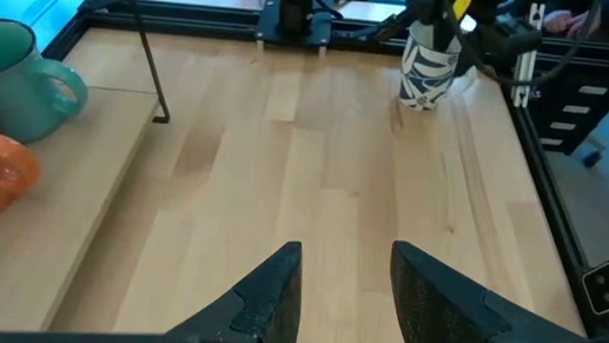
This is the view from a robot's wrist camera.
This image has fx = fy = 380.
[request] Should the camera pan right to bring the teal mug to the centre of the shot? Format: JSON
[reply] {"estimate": "no"}
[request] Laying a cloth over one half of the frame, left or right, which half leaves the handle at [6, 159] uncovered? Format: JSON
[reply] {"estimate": "right"}
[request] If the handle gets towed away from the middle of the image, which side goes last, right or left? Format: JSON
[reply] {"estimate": "right"}
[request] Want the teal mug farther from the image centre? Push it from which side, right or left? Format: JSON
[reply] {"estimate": "right"}
